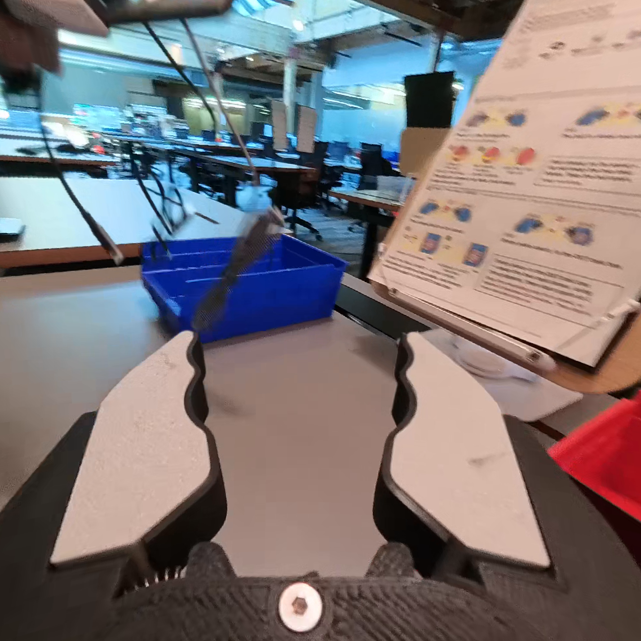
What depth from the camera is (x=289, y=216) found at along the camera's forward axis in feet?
14.536

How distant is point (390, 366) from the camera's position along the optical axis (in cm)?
53.3

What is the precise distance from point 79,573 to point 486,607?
0.202 feet

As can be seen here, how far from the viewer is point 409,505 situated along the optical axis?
0.217 feet

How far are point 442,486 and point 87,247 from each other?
2.869 feet

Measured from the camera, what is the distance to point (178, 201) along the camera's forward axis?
4.441 ft

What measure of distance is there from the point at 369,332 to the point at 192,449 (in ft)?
1.856

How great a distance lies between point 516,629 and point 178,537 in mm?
55

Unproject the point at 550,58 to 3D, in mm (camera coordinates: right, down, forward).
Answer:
(276, -312, 494)

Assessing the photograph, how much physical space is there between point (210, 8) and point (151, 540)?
0.280m

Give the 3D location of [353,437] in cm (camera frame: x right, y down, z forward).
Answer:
(3.4, 13.1, 38.5)

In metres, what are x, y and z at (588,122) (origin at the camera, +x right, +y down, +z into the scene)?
(0.286, -0.208, 0.434)

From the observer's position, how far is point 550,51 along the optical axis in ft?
1.634

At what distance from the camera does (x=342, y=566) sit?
0.255 m

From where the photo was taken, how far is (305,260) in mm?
721

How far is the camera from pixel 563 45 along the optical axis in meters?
0.489

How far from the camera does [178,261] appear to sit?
0.655m
